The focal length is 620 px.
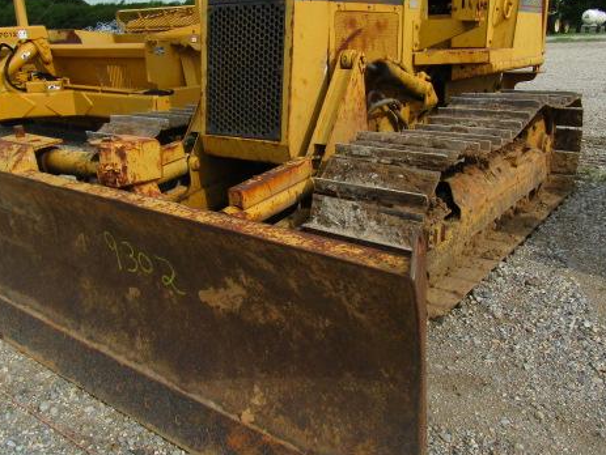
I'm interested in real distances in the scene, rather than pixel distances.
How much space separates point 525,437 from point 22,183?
109 inches

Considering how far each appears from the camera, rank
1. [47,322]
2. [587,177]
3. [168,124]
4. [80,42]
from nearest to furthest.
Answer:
[47,322]
[168,124]
[587,177]
[80,42]

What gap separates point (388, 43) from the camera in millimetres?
4037

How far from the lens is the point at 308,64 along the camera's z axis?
11.7ft

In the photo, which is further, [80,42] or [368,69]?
[80,42]

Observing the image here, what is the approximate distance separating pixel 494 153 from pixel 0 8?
99.4 feet

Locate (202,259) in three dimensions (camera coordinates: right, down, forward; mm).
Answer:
(-432, 137, 2663)

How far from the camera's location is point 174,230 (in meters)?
2.64

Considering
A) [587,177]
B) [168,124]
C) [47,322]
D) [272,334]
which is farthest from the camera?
[587,177]

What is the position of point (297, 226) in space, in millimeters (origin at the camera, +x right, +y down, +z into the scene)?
(-31, -4, 3572)

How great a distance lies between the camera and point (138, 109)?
7515mm

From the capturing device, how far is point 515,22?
16.9ft

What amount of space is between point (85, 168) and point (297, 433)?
1970mm

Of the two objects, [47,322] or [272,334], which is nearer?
[272,334]

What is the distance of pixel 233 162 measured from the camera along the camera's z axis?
4377mm

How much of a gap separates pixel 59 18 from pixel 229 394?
20.6 m

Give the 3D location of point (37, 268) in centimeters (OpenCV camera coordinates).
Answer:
(-151, 23, 351)

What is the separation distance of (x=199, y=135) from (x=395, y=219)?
5.43ft

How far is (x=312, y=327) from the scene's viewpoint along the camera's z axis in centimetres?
243

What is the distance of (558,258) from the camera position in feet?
14.9

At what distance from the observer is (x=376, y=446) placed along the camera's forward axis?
2.33m

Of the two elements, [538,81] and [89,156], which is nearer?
[89,156]

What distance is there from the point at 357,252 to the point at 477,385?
53.4 inches
